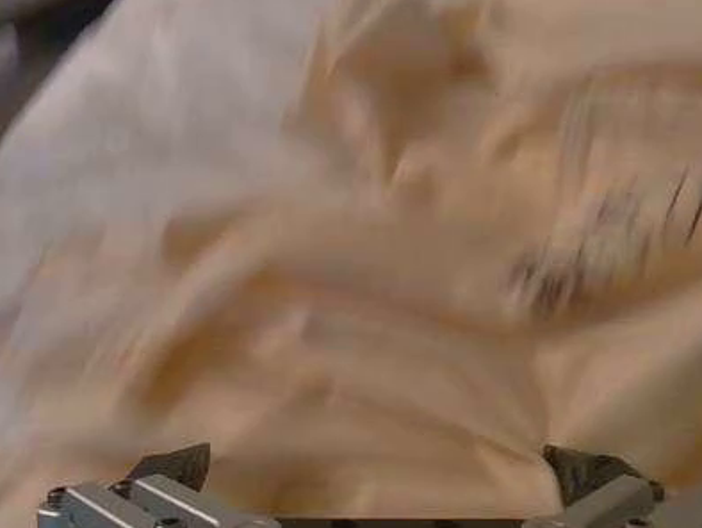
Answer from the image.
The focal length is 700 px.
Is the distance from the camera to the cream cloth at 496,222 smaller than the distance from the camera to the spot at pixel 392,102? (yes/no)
Yes.
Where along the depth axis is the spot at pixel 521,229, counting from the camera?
286 millimetres.
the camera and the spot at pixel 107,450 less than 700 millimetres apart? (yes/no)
Yes.
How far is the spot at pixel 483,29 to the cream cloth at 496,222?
128 millimetres.
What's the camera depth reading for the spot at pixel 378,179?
354 millimetres.
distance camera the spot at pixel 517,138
324 millimetres.
